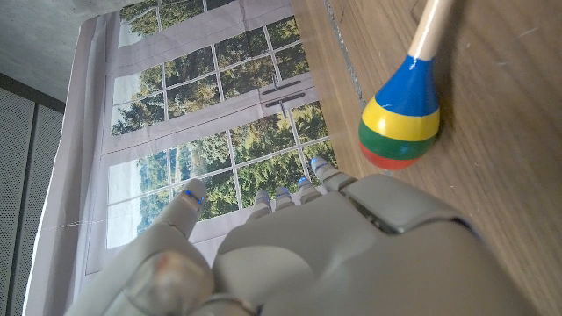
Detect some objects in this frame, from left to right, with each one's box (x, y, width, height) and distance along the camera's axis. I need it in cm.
window print curtain: [25, 0, 311, 315]; 68.5 cm
striped wooden maraca: [359, 0, 93, 170]; 14.4 cm

